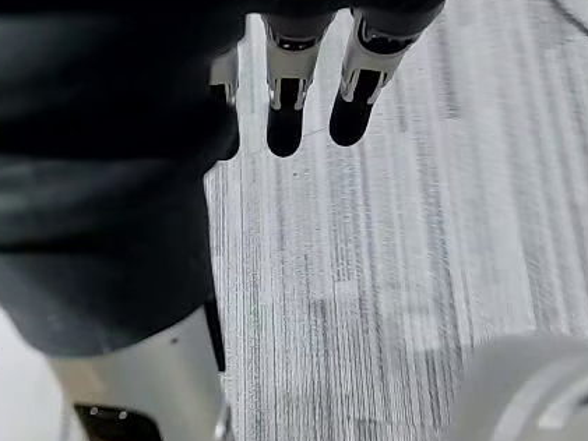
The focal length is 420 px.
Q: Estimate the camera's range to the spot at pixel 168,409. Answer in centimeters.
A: About 6.7cm
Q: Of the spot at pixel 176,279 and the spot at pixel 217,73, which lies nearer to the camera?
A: The spot at pixel 176,279
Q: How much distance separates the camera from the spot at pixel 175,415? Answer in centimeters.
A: About 6.8cm
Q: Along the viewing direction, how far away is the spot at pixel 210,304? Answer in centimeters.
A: About 6.9cm
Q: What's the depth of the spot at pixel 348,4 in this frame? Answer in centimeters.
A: About 7.1cm
